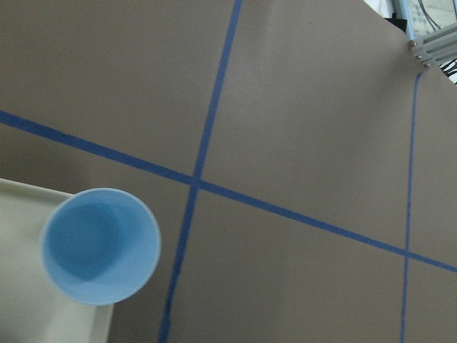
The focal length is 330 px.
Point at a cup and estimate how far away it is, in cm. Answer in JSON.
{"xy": [101, 237], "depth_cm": 29.5}
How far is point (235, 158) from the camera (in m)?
0.388
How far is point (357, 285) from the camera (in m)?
0.479
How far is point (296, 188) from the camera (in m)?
0.435
